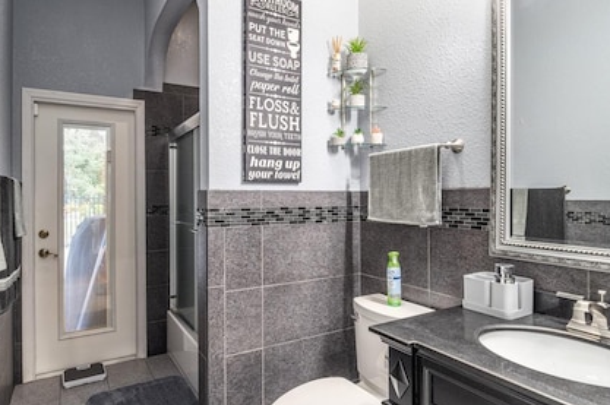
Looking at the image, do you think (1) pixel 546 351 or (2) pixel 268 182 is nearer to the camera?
(1) pixel 546 351

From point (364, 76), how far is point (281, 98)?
0.45 meters

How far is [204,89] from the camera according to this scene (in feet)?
5.63

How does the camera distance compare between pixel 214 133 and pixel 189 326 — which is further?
pixel 189 326

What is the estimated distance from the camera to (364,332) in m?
1.73

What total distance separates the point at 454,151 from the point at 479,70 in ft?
1.02

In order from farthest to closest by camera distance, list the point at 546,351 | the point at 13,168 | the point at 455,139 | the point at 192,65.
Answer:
the point at 192,65
the point at 13,168
the point at 455,139
the point at 546,351

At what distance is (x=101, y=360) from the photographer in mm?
2850

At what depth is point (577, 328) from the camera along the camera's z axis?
1186 millimetres

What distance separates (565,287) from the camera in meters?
1.30

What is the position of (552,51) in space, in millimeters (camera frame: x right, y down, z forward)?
(820, -502, 1366)

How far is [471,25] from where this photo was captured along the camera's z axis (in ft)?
5.12

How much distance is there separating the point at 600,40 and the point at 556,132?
288 millimetres

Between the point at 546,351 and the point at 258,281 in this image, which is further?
the point at 258,281

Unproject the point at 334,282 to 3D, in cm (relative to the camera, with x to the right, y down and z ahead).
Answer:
(14, 41, 202)

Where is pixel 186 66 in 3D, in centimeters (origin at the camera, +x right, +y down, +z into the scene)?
(-97, -111, 318)

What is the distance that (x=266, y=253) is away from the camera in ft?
5.95

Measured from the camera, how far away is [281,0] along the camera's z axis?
1.87 m

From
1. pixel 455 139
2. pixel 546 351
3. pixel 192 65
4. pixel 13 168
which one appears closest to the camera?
pixel 546 351

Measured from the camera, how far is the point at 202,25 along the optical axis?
1.75m

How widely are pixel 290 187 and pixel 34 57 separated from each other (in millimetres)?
2162

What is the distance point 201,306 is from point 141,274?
140cm

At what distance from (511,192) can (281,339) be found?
116cm
